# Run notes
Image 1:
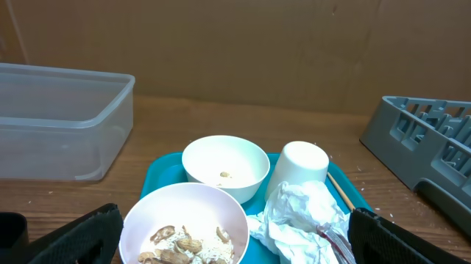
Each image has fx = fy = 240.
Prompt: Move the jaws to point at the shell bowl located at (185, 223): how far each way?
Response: The end effector points straight at the shell bowl located at (185, 223) after shifting 5.7 cm to the left and 13.9 cm down.

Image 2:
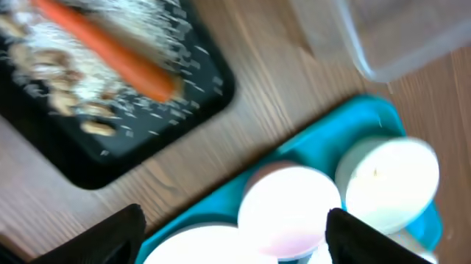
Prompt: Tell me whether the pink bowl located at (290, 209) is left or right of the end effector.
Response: Relative to the gripper, the pink bowl located at (290, 209) is on the right.

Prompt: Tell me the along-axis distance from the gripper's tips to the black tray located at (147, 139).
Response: The gripper's remaining advance to be level with the black tray located at (147, 139) is 16.0 cm.

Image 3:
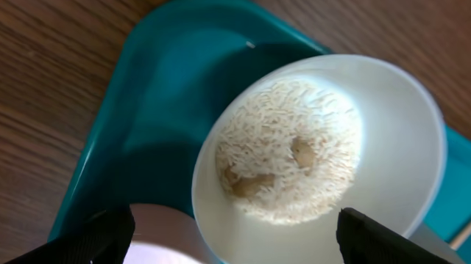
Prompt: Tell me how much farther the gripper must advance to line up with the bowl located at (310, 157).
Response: Depth-wise, along the approach, the bowl located at (310, 157) lies in front of the fingers by 5.2 cm.

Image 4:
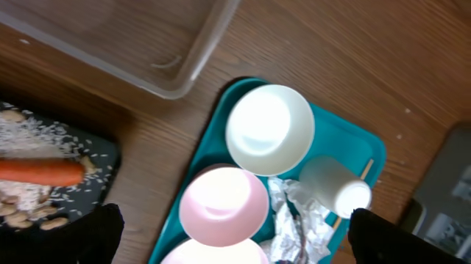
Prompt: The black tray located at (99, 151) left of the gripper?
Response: yes

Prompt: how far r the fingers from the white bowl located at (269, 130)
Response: Measured from the fingertips, the white bowl located at (269, 130) is 25.8 cm away.

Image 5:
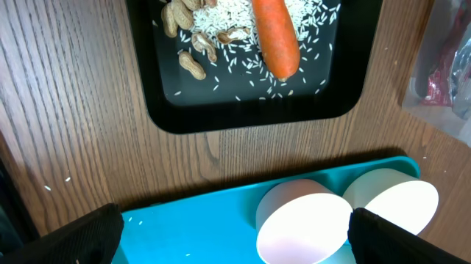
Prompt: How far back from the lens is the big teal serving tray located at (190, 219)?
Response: The depth of the big teal serving tray located at (190, 219) is 29.2 cm.

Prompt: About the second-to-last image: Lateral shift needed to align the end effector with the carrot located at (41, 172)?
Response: The side-to-side move that centers the gripper on the carrot located at (41, 172) is 22.3 cm to the left.

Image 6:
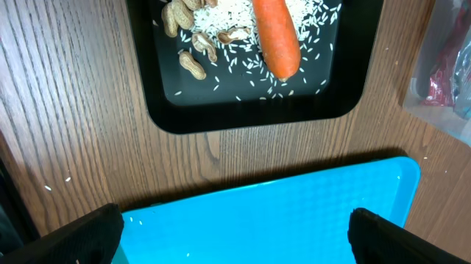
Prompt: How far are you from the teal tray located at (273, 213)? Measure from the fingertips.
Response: Straight-line range from the fingertips to the teal tray located at (273, 213): 23.7 cm.

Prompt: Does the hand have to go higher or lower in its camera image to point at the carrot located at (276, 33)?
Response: For pointing at the carrot located at (276, 33), the required shift in the wrist image is up.

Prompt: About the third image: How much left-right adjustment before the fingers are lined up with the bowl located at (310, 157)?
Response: The horizontal offset in the image from the tool tip to the bowl located at (310, 157) is 4.5 cm to the right.

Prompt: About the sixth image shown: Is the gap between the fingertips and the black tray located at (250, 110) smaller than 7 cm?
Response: no

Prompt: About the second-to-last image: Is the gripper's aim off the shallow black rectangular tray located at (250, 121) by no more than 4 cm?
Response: yes

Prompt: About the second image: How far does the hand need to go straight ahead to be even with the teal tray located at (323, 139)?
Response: The axial distance from the jaws to the teal tray located at (323, 139) is 19.3 cm.

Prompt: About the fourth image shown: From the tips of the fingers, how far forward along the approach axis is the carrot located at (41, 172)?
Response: The remaining forward travel before the fingers are even with the carrot located at (41, 172) is 15.1 cm.

